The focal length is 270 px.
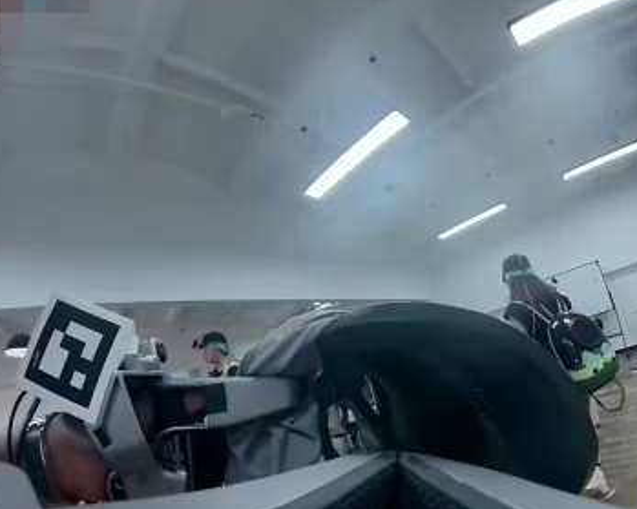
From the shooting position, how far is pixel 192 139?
318.3 centimetres

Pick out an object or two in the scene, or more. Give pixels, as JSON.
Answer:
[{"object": "curved black backrest", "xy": [455, 376]}]

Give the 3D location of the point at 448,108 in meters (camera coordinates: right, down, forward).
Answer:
(1.403, -1.801, 2.967)

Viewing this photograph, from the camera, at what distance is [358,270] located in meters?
5.19

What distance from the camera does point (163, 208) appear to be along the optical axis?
3925mm

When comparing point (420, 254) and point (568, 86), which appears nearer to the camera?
point (568, 86)

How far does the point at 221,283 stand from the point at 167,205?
1.36 m

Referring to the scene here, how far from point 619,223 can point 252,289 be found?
19.693ft

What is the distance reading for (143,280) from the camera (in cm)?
352.9

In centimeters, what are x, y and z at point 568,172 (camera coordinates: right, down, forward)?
(335.2, -139.5, 291.7)

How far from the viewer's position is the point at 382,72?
8.658 ft

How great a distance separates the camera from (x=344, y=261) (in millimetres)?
5108

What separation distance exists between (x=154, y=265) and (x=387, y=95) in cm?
347.0

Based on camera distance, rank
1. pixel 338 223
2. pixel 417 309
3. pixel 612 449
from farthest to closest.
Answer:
pixel 338 223, pixel 612 449, pixel 417 309

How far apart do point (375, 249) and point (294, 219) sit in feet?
5.67

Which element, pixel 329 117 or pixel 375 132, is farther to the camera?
pixel 329 117

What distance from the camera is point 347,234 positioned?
5.32m

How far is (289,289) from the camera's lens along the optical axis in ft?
14.58
